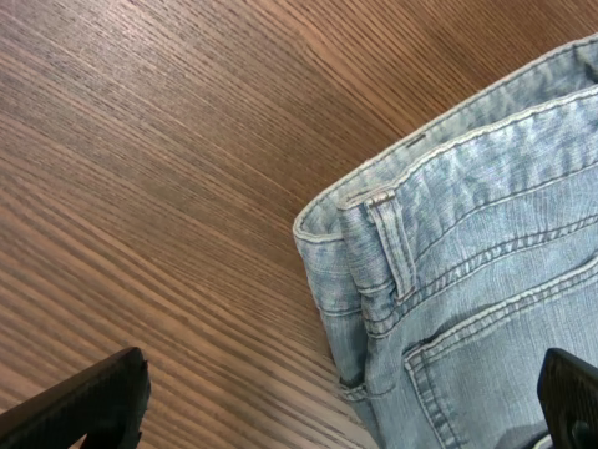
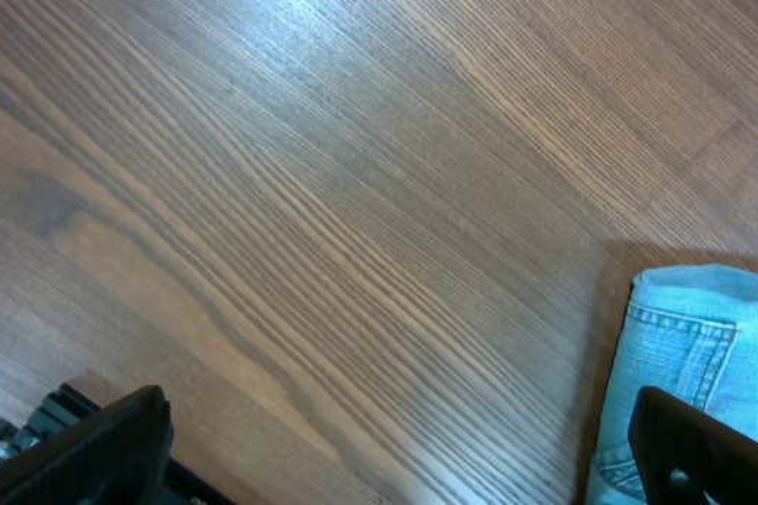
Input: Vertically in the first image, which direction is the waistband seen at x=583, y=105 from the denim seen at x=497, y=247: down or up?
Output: up
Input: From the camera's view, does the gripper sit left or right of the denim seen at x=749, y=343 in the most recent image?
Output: left
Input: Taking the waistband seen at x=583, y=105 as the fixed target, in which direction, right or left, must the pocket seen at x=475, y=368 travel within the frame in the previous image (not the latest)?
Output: right
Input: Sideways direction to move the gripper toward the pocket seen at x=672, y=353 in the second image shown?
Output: right
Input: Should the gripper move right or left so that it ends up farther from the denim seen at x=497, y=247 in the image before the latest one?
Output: left
